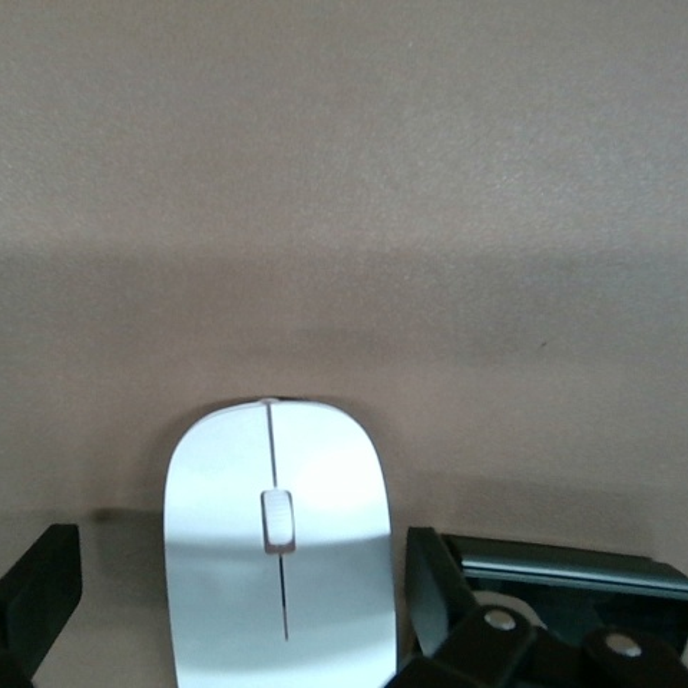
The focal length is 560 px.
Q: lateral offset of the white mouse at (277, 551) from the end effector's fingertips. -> The off-center distance of the white mouse at (277, 551) from the gripper centerline is 1.0 centimetres to the right.
